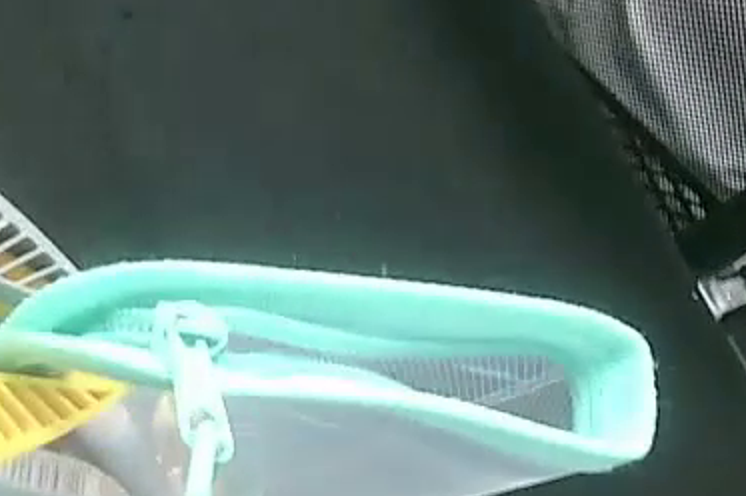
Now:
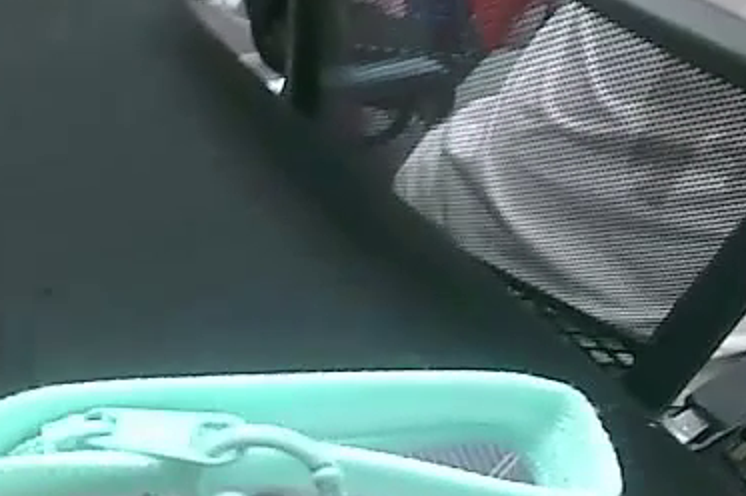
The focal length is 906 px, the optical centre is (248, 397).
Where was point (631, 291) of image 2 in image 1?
[731, 138]
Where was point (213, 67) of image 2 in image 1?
out of view
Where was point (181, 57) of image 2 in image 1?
out of view
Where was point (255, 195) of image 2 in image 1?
out of view
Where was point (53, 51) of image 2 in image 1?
out of view
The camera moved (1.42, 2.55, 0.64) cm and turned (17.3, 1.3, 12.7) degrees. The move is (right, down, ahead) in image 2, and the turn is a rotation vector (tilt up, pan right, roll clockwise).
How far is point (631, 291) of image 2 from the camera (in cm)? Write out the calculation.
In image 1: (731, 138)
Lens distortion: small
Corrected for the turn = (731, 138) rotated by (-17.3, -1.3, -12.7) degrees = (645, 327)
Shift in y = 327 - 291 = 36 px
Pixels from centre = 327 - 397 = -70 px
Depth = (focal length · move down - pixels from centre · move ahead) / shift = (906 · 2.55 - (-70) · 0.64) / 36 = (2310.3 - (-44.8)) / 36 = 2355.1 / 36 = 65.4 cm
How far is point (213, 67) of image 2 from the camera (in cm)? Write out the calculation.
In image 1: out of view, so can't triangulate
Depth ≈ 65.1 cm
